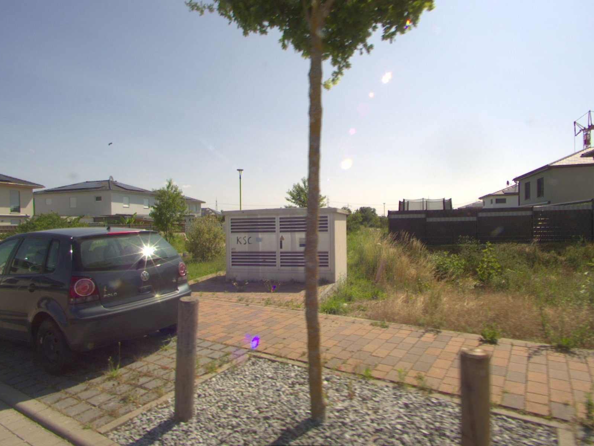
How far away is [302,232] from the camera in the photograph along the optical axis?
8.75 metres

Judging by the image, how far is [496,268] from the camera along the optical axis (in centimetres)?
1369

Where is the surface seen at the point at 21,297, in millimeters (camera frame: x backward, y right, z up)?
(-3918, -2965, -776)

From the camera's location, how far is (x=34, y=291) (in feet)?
12.6

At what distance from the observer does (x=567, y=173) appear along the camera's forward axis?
3306 cm

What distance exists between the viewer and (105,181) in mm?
49662

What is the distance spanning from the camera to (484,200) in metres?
70.7

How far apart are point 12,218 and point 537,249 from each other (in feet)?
140

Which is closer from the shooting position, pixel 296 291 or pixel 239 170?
pixel 296 291

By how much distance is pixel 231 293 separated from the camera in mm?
7711

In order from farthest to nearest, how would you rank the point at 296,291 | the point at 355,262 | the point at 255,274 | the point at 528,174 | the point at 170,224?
the point at 528,174 > the point at 170,224 > the point at 355,262 > the point at 255,274 > the point at 296,291

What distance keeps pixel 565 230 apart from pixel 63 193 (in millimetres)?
51135

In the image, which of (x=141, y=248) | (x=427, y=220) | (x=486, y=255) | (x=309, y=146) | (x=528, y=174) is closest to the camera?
(x=309, y=146)

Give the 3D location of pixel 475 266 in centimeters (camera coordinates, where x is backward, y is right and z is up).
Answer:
(-1683, 825, -192)

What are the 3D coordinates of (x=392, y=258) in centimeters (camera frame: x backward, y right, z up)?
(-1119, 293, -104)

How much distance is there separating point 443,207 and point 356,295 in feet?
45.8

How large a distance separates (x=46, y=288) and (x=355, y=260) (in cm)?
951

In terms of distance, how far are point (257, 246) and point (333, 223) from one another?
1.97 meters

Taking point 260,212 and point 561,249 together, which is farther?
point 561,249

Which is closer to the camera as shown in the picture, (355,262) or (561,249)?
(355,262)

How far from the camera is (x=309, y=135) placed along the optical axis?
240cm

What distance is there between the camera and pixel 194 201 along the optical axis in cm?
6508

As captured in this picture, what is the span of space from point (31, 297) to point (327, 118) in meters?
3.60
